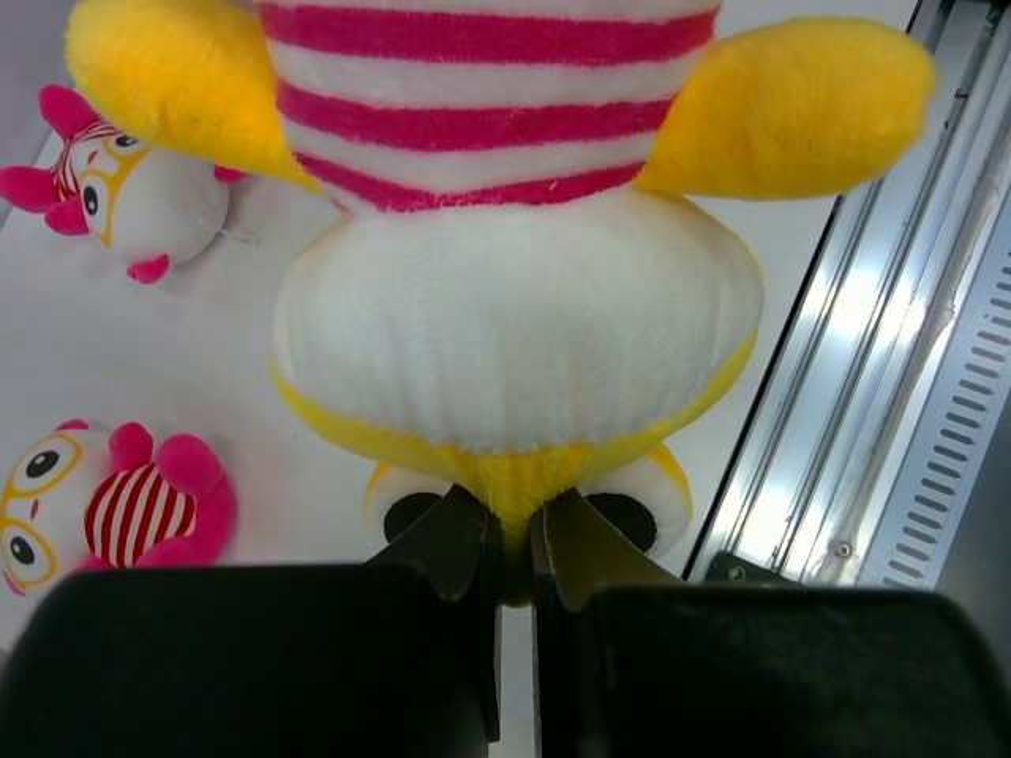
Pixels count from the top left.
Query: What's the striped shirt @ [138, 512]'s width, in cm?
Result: My estimate is 6.7 centimetres.
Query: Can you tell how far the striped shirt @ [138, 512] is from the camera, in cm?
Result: Somewhere near 42.8 centimetres.
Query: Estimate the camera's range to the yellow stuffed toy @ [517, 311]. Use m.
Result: Somewhere near 0.092 metres.
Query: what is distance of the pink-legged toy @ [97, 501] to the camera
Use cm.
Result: About 42.8 centimetres.
